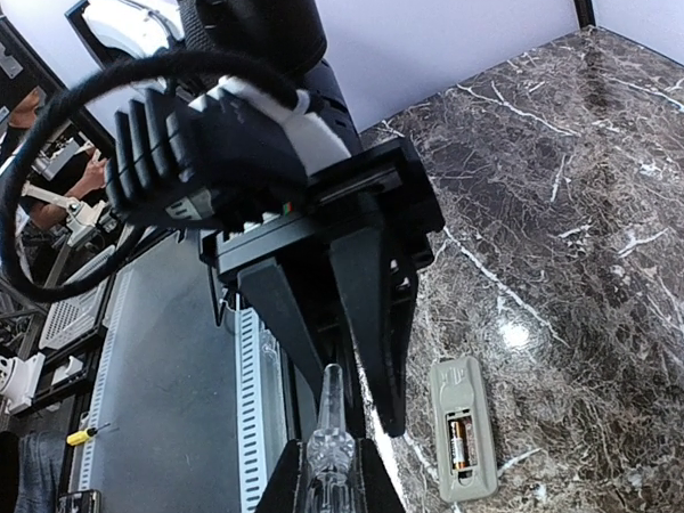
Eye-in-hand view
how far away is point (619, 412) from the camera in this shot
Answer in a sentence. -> As far as I can tell, point (619, 412) is 25.5cm from the camera.
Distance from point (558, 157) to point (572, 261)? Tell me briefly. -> Straight-line distance, point (572, 261) to point (558, 157): 16.8cm.
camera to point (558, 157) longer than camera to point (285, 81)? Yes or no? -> Yes
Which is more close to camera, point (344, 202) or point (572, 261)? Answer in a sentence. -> Of point (344, 202) and point (572, 261), the shallower in depth is point (344, 202).
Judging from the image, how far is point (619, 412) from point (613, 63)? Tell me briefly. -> Between point (619, 412) and point (613, 63), the distance is 57.7cm.
